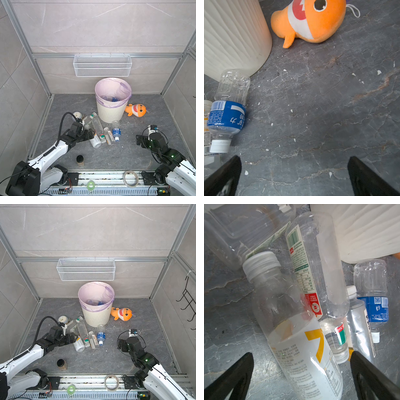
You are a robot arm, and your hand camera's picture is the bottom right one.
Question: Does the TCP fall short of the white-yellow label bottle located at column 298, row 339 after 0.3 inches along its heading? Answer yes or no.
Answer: yes

